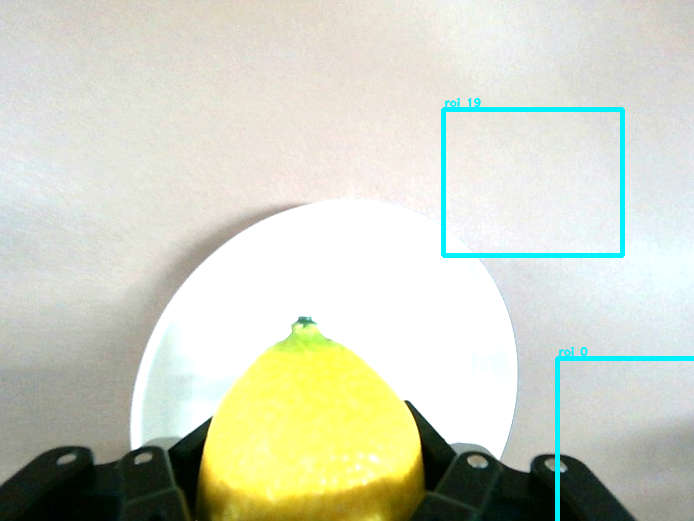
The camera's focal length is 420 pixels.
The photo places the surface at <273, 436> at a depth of 10.1 centimeters.
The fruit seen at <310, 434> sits 10.1 centimeters from the camera.
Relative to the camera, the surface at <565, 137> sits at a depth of 27.3 centimeters.
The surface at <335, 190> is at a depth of 22.0 centimeters.
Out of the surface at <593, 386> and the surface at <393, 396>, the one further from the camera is the surface at <593, 386>.
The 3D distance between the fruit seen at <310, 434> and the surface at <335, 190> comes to 14.3 centimeters.
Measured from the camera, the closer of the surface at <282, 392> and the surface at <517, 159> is the surface at <282, 392>.
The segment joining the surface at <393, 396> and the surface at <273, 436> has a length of 3.7 centimeters.
